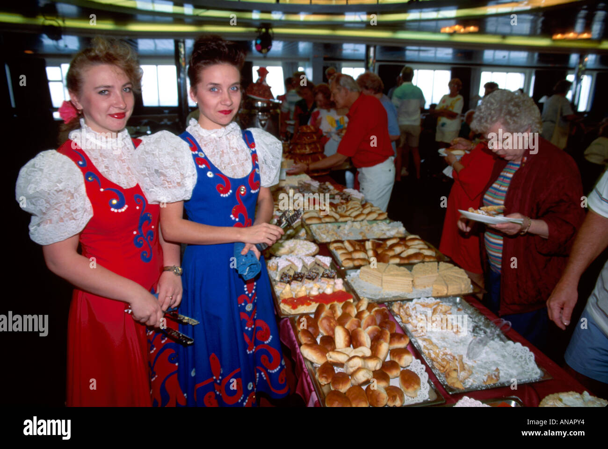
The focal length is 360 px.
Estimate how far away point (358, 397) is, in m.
1.31
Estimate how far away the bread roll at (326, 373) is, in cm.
141.3
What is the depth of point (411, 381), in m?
1.37
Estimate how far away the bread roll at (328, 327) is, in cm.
168.4
